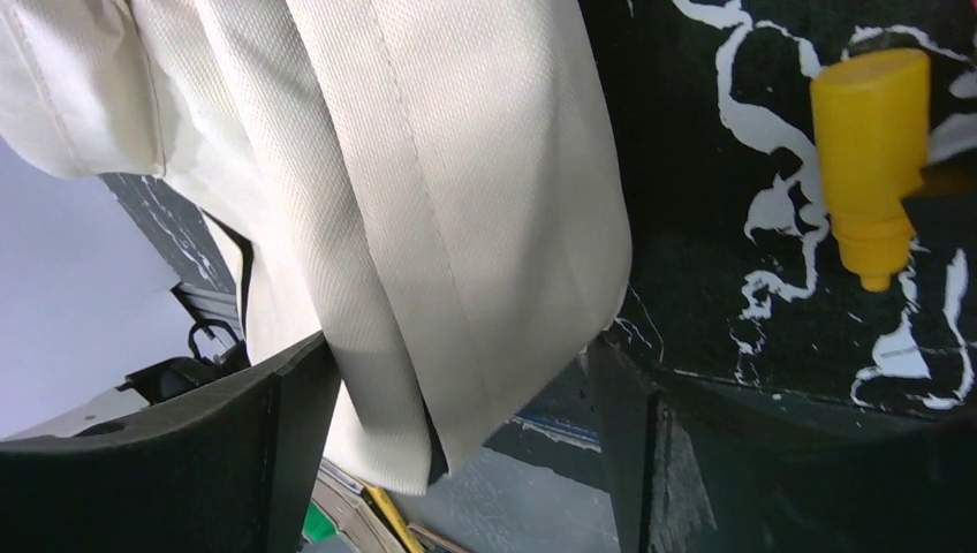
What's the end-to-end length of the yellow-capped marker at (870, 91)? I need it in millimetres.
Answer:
61 millimeters
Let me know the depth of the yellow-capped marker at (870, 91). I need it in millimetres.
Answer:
104 millimeters
